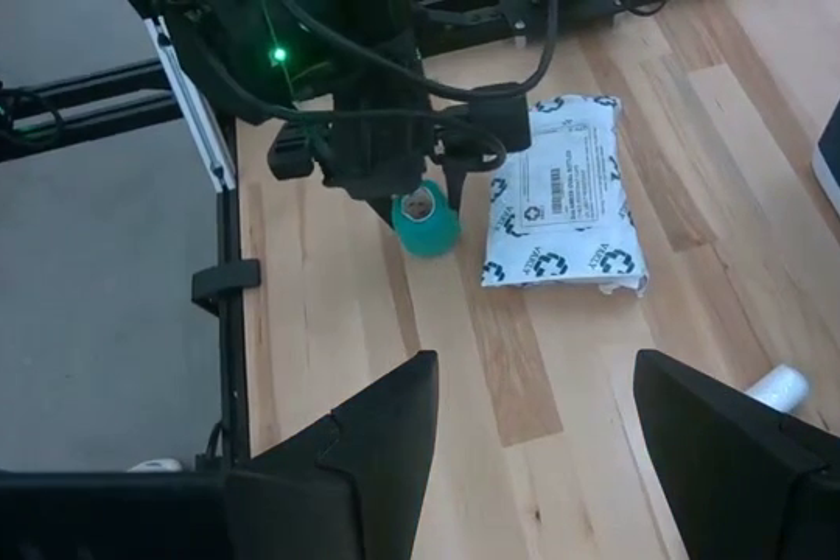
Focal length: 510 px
If the jaws kept going straight ahead, would they pass within 4 cm of the green roll at (x=423, y=218)? Return a boolean.
False

How far must I push the gripper forward so the fingertips line up with the green roll at (x=423, y=218) in cm?
28.8

